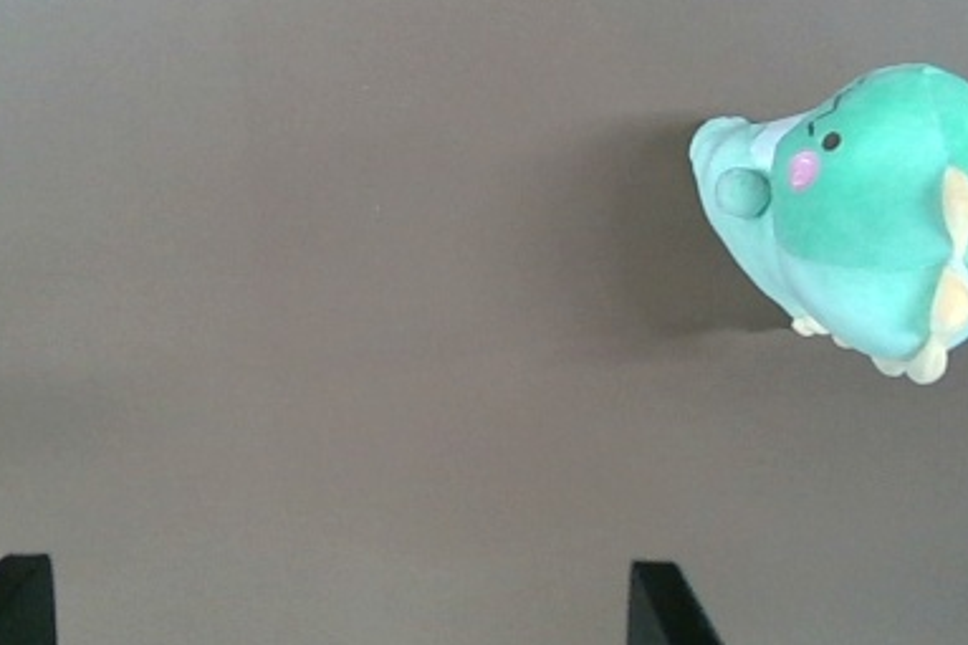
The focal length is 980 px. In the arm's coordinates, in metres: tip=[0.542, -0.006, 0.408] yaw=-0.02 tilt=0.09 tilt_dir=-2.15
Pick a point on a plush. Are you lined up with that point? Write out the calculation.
Plush: pixel (883, 211)
Spot straight below the gripper: (423, 196)
Error right in the picture ≈ 0.189 m
Error up in the picture ≈ 0.020 m
Picture right, in the arm's axes = (cos(yaw), sin(yaw)) = (cos(-0.02), sin(-0.02)) = (1.000, -0.020)
Picture up, in the arm's axes = (-sin(yaw), cos(yaw)) = (0.020, 1.000)
Move = error right × picture right + error up × picture up = 0.189 × (1.000, -0.020) + 0.020 × (0.020, 1.000) = (0.189, 0.016) m
Goal = tip + move = (0.542, -0.006) + (0.189, 0.016) = (0.731, 0.010) m
Length of the move = √(0.189² + 0.016²) = 0.190 m
Lined up (within 0.02 m)? 0.190 ≥ 0.02, so no
